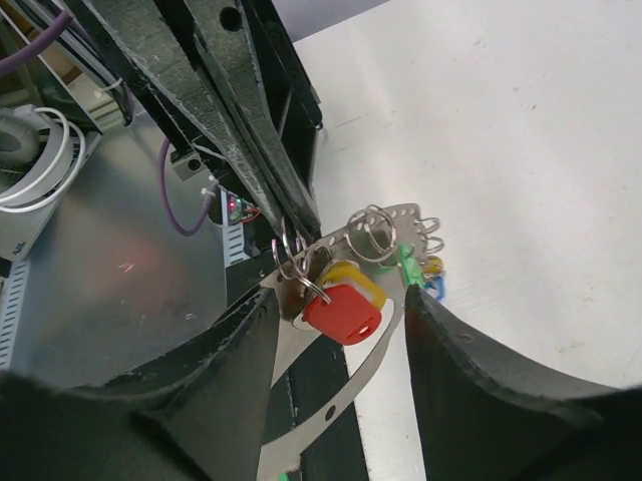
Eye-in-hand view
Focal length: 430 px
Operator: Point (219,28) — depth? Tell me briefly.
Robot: 157 millimeters or so.
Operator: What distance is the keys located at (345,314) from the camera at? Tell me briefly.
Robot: It's about 150 millimeters away.
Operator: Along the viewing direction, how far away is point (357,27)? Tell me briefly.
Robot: Roughly 649 millimeters.
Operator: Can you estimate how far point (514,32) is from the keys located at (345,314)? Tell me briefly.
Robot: They're about 535 millimeters apart.
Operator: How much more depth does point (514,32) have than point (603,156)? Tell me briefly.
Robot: 115 millimeters, approximately.
